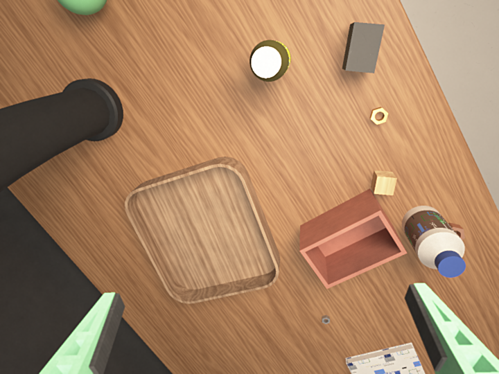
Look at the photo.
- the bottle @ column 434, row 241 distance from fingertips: 38 cm.
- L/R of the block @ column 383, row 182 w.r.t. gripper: Right.
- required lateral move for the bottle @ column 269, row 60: Right.
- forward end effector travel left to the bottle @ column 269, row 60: 28 cm.
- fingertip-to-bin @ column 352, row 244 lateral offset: Right by 16 cm.
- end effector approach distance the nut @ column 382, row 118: 35 cm.
